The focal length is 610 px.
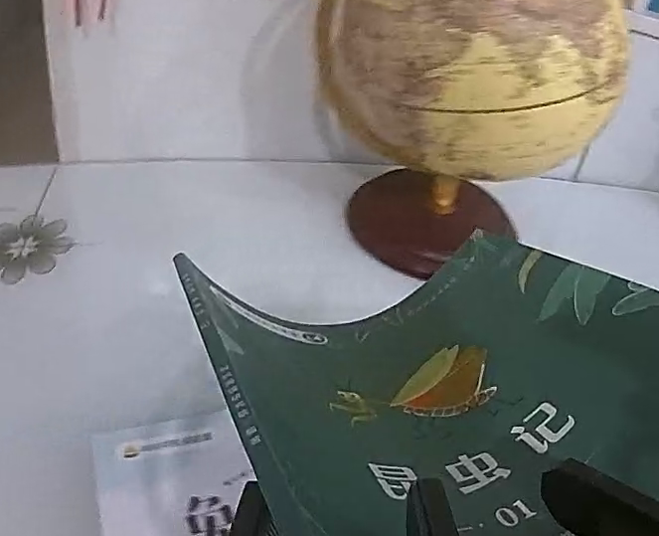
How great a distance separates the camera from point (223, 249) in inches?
17.23

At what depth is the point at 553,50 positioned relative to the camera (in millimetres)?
298

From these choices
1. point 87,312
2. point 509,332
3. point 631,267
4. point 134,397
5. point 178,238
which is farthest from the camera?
point 631,267

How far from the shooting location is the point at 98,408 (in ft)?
1.04

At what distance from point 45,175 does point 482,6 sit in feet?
1.26

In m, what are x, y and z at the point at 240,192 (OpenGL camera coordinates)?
(-0.073, 0.063, -0.496)

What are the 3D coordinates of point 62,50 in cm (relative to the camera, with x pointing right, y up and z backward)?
(-21.3, 18.0, -43.8)

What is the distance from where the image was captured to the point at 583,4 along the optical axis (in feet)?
0.97

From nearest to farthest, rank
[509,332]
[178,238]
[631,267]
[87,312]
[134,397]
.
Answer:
[509,332] < [134,397] < [87,312] < [178,238] < [631,267]

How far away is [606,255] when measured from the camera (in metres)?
0.50

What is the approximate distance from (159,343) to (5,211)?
0.20m

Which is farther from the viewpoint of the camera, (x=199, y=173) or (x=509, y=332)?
(x=199, y=173)

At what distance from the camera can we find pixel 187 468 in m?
0.30

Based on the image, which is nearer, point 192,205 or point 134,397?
point 134,397

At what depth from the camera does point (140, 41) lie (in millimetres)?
448

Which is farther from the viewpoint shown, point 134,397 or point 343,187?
point 343,187

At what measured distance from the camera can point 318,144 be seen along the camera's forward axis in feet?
1.76

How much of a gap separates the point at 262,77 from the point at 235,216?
121 millimetres

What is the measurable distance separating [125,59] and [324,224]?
211 mm

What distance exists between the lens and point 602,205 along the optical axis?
56.4 centimetres

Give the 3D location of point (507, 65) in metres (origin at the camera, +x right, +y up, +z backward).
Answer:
(0.093, 0.109, -0.302)

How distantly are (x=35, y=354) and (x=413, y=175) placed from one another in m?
0.32

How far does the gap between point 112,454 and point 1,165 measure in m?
0.34
